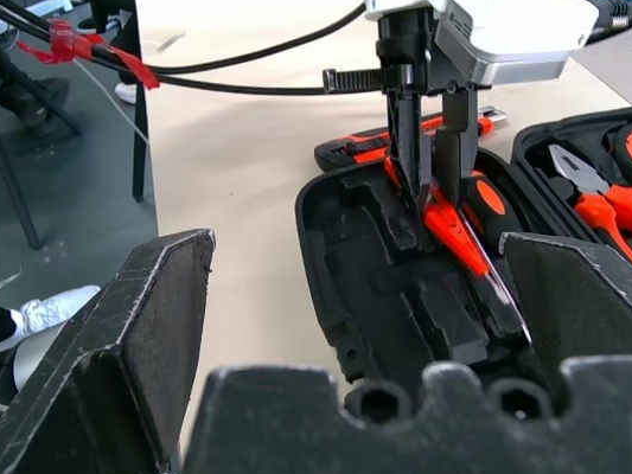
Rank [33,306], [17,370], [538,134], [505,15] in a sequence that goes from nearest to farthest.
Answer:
[505,15]
[538,134]
[17,370]
[33,306]

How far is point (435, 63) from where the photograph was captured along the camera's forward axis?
0.708 feet

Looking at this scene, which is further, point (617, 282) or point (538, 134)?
point (538, 134)

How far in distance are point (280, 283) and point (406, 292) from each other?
0.237 feet

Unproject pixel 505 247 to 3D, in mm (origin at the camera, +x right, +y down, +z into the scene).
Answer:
(41, 2, 101)

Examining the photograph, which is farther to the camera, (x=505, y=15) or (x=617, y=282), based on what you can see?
(x=505, y=15)

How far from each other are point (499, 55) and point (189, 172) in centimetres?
24.4

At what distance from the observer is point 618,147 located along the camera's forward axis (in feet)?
0.977

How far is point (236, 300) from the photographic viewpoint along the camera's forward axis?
272 mm

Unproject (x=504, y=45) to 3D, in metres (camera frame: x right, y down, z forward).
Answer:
(0.063, -0.064, 0.155)

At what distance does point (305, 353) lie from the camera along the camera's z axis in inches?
9.76

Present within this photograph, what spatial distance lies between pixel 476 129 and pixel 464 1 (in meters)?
0.091

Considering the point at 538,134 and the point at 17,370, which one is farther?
the point at 17,370

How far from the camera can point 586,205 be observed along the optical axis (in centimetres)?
26.5

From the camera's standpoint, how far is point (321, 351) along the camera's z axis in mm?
248

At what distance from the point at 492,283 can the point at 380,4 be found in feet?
0.482

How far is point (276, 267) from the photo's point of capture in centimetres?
28.5

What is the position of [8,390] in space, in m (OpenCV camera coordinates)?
(-0.239, 0.120, 0.376)

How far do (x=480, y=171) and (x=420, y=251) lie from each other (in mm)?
76

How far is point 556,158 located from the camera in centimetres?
29.6

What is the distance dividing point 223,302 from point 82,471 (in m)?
0.214

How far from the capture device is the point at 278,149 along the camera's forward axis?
0.355 m

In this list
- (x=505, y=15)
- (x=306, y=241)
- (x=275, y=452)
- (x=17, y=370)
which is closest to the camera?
(x=275, y=452)
